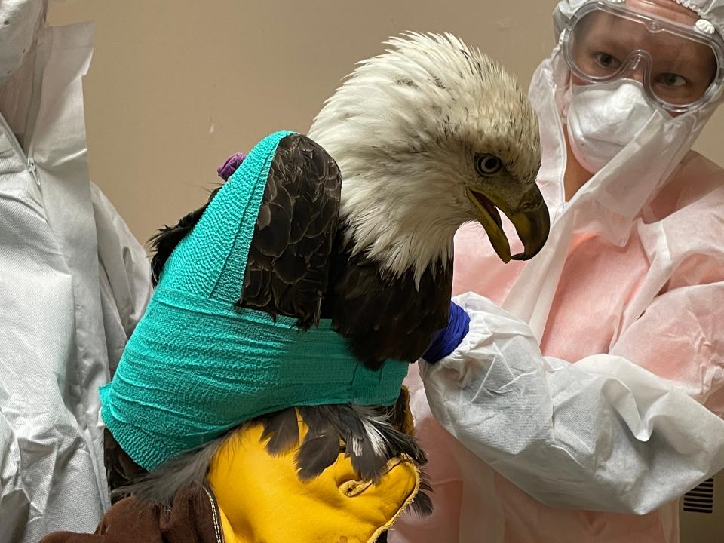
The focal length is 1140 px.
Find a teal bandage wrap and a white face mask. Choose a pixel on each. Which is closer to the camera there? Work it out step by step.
Teal bandage wrap: at (225, 342), depth ≈ 90.3 cm
White face mask: at (605, 120), depth ≈ 128.8 cm
Comparison: 90.3 < 128.8
Answer: teal bandage wrap
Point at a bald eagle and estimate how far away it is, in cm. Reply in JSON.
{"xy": [378, 234], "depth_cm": 93.4}
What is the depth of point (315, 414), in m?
0.943
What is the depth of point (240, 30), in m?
1.575
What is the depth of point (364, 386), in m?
0.978
